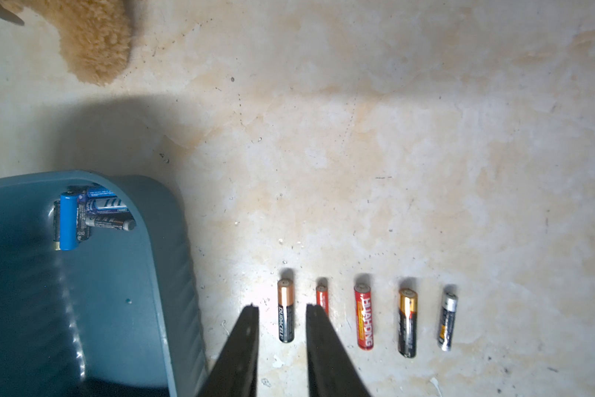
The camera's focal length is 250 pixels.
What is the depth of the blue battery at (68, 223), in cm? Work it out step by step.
True size: about 4.9 cm
Edge pixels: (68, 192), (68, 250)
Apparent size = 250 - 192 = 58 px
Depth = focal length * true size / apparent size = 250 * 4.9 / 58 = 21.1 cm
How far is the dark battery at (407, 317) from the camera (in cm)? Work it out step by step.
True size: about 5.2 cm
Edge pixels: (407, 357), (408, 288)
Apparent size = sqrt((408 - 407)^2 + (357 - 288)^2) = 69 px
Depth = focal length * true size / apparent size = 250 * 5.2 / 69 = 18.8 cm
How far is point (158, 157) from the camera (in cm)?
22.2
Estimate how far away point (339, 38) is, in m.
0.193
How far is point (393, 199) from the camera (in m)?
0.201
